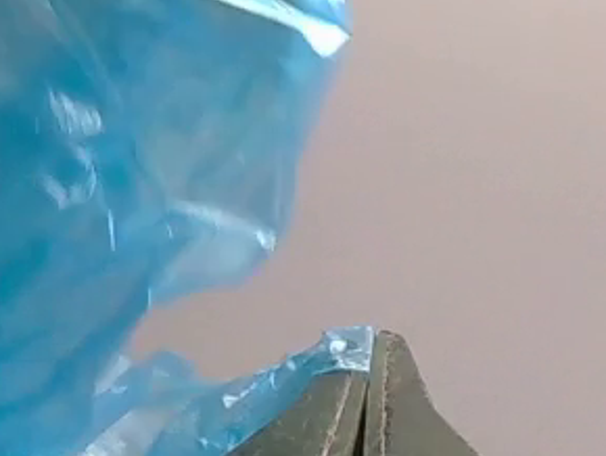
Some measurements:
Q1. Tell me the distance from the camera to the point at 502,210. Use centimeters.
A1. 68

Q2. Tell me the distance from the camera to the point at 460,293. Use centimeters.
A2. 66

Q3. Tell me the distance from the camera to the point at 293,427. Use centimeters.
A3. 10

